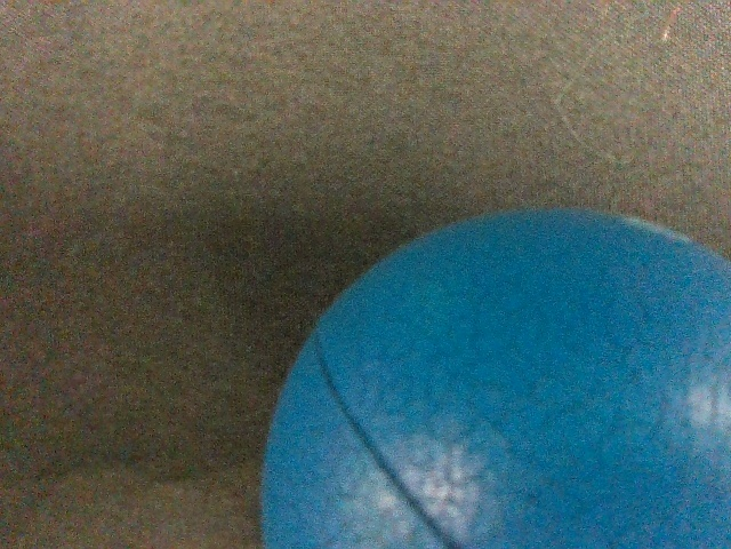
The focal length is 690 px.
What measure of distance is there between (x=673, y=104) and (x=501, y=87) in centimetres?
2.7

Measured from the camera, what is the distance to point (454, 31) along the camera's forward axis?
0.110m

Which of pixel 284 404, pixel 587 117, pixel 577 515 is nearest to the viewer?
pixel 577 515

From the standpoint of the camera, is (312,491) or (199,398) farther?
(199,398)

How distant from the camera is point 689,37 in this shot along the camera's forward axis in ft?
0.362

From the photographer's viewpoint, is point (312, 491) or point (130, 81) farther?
point (130, 81)

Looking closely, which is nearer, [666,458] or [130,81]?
[666,458]

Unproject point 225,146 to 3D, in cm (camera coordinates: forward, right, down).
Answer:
(11.1, -2.2, -2.0)

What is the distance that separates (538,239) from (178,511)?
0.076m

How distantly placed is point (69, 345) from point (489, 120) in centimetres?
7.5

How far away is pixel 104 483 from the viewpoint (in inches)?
4.34

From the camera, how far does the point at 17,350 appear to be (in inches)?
4.36

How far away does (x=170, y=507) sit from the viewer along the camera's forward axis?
0.110 metres

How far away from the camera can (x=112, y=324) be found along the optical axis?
111 mm

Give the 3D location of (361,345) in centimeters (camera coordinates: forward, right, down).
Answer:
(6.4, 0.0, 0.6)

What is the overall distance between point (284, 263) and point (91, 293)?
31mm

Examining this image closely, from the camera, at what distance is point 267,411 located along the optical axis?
0.363 ft

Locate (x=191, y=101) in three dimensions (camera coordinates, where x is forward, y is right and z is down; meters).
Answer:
(0.111, -0.028, -0.028)

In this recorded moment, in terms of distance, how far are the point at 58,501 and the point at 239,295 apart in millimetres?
43

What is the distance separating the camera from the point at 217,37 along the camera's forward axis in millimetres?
110

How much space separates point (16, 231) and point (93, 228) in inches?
0.47

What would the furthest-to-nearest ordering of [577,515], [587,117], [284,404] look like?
1. [587,117]
2. [284,404]
3. [577,515]

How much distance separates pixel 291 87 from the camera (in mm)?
110
